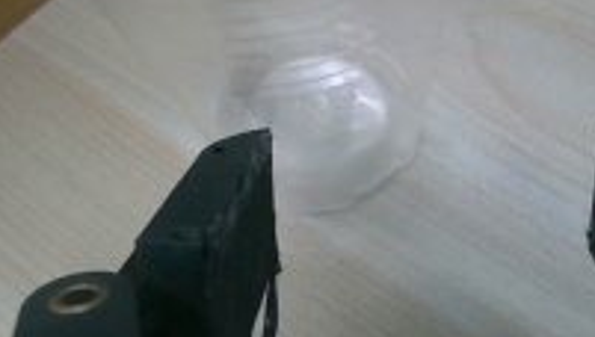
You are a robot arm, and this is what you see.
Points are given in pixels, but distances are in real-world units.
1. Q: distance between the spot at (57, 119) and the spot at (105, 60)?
1.9cm
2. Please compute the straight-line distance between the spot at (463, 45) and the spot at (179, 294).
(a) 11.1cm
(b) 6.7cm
a
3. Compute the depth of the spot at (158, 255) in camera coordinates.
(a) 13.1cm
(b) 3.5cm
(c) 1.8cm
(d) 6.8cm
d
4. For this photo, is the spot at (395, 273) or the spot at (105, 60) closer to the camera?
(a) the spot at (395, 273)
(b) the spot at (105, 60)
a
